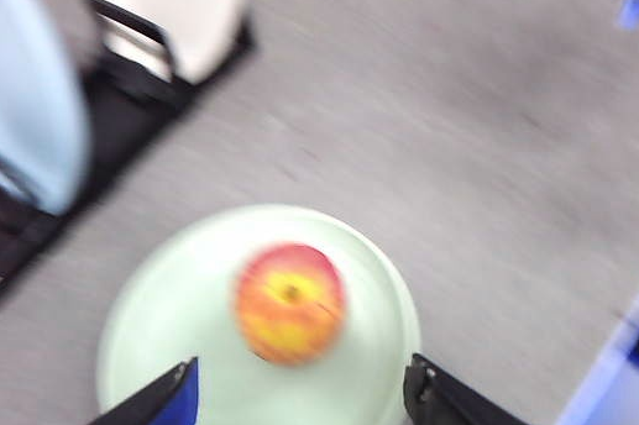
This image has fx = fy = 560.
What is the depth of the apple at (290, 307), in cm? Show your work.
Actual size ≈ 7.1 cm
Edges: (290, 244), (290, 365)
Size in the image = 365 − 244 = 121 px
Depth = focal length × actual size / size in the image = 560 × 7.1 / 121 = 32.9 cm
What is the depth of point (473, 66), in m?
0.455
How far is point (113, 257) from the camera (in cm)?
43.9
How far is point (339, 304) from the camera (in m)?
0.326
